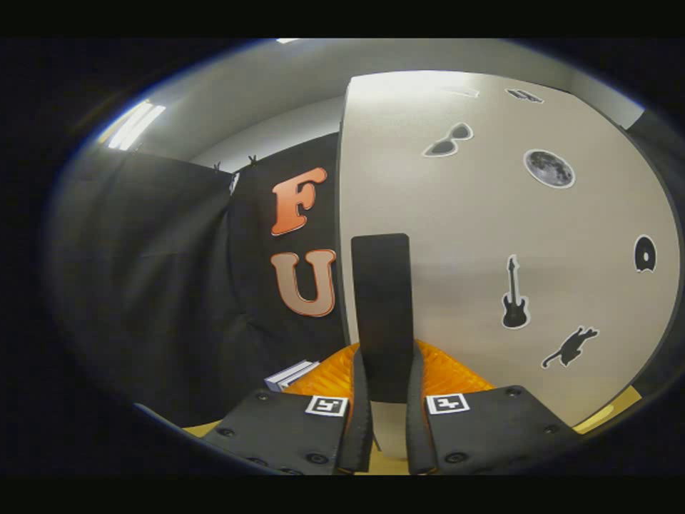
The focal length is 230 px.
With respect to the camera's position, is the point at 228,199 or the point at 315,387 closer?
the point at 315,387

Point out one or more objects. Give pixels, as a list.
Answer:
- pale cabinet door (497,235)
- tall black handle (381,300)

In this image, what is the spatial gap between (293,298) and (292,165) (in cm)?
85.6

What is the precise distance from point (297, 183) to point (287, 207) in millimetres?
156

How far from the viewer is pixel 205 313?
3.542ft

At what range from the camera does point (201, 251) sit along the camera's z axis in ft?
3.966

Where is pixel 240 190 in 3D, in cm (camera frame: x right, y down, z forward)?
(-72.7, -52.6, 146.4)

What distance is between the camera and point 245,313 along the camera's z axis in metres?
1.134

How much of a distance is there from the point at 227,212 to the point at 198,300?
0.716 metres

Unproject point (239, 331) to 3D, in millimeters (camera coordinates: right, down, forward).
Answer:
(-546, 419, 1062)

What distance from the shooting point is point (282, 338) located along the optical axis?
0.995 m

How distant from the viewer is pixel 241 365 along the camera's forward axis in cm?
98.1

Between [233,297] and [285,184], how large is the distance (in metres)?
0.756

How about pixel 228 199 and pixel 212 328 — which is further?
pixel 228 199

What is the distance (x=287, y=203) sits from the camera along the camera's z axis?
3.880ft

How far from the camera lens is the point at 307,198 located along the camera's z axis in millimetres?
1123

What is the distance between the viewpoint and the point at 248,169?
4.965 ft

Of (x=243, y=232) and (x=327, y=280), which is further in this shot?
(x=243, y=232)
